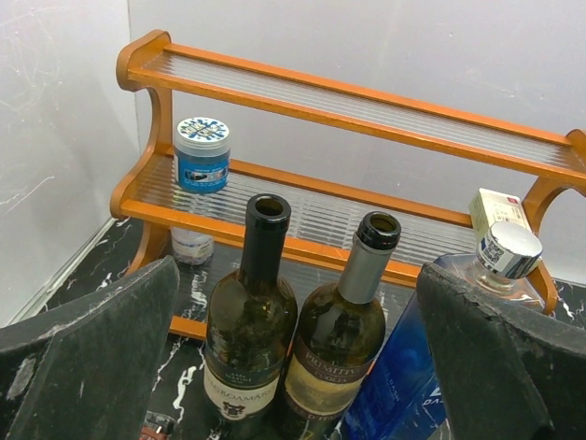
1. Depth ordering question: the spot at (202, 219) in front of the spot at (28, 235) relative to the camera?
yes
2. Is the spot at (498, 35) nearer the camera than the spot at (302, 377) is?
no
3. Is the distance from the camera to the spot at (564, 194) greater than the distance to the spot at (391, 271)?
yes
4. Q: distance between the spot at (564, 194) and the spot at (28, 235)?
They're about 796 mm apart.
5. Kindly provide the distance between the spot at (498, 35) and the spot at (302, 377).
I get 512 mm.
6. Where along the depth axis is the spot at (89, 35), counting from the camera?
Around 524 mm.
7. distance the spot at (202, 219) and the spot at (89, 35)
I get 301 mm.
